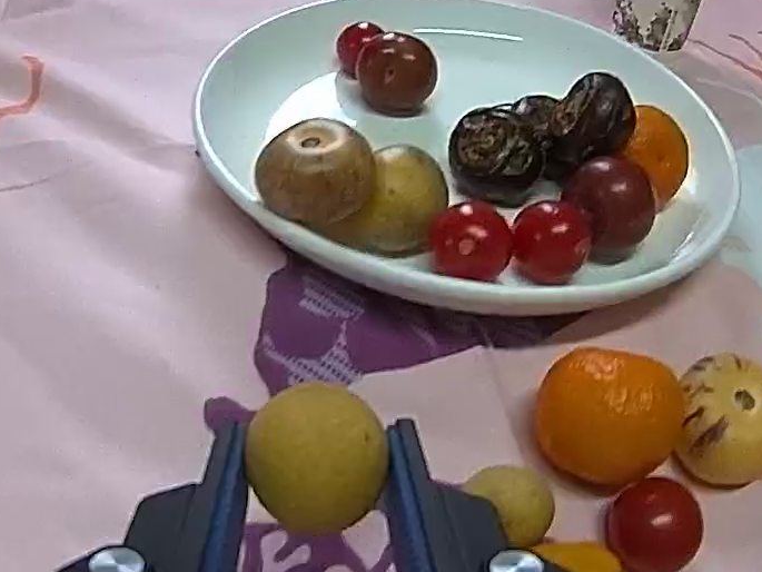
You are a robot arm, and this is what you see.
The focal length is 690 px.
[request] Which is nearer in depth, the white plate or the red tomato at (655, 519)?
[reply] The red tomato.
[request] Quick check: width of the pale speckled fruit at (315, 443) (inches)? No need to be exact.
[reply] About 1 inch.
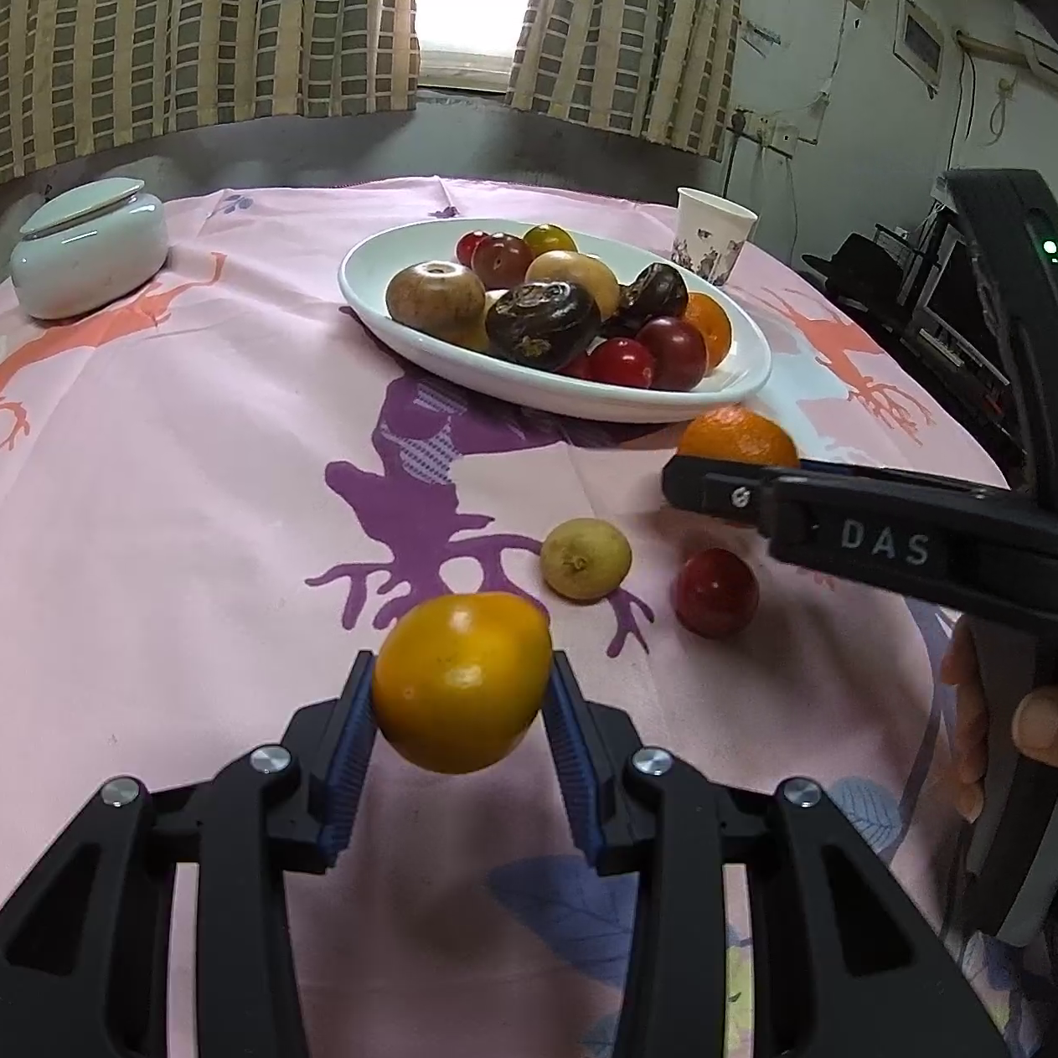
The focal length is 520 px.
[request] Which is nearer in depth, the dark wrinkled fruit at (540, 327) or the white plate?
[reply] The dark wrinkled fruit.
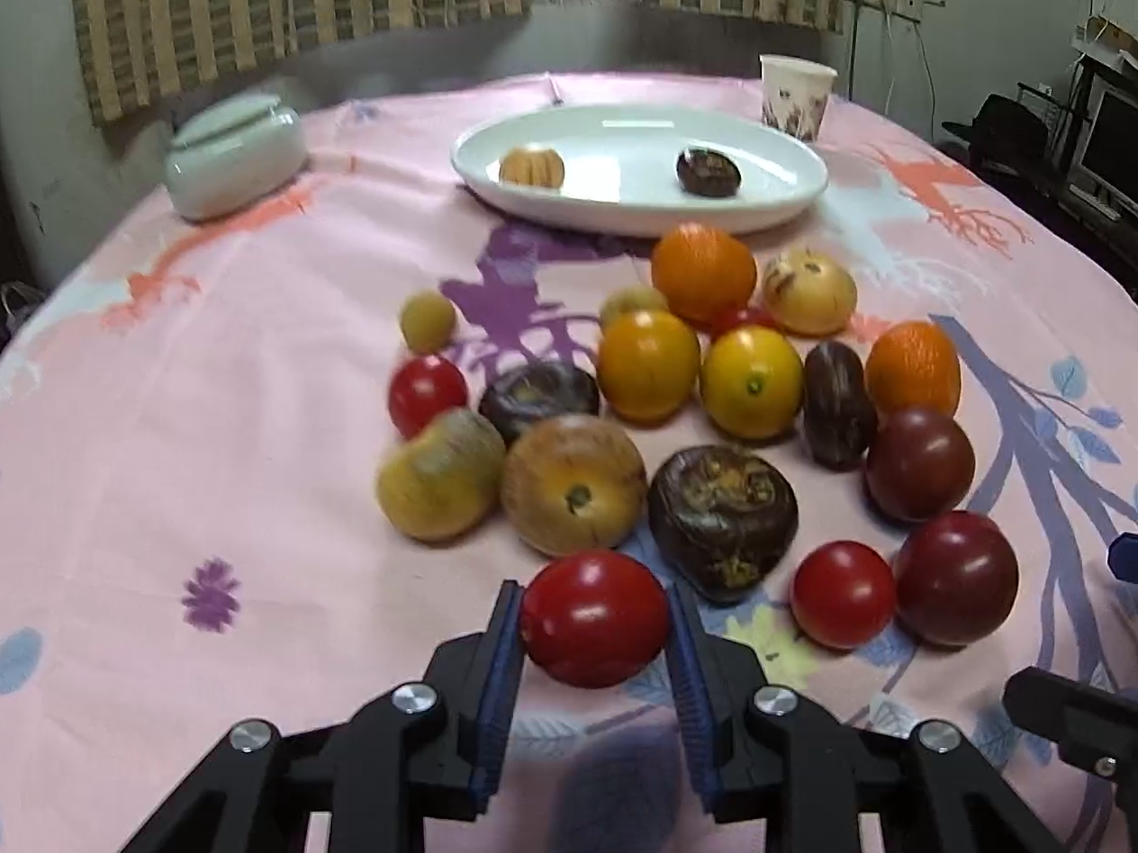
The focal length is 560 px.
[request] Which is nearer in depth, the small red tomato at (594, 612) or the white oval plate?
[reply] The small red tomato.
